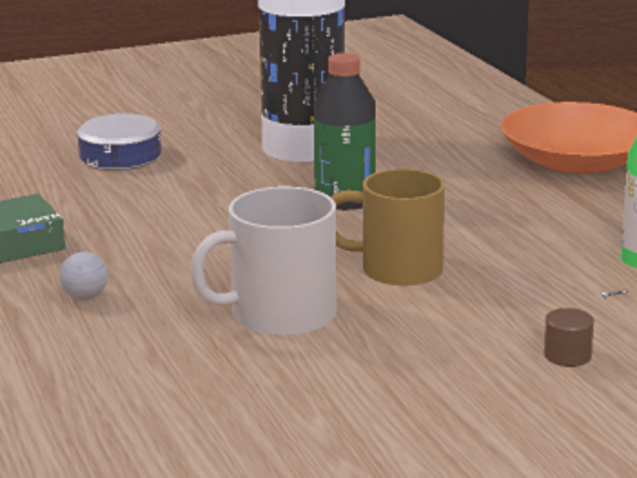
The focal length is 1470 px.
The camera sees the bottle seen at (343,129) at a depth of 5 feet.
Of point (347,226) and point (588,444), the camera is closer to point (588,444).
From the viewpoint of this photo, point (151,269) is 4 feet away.
Of the can seen at (118,142) and point (186,380), the lower depth value goes to point (186,380).
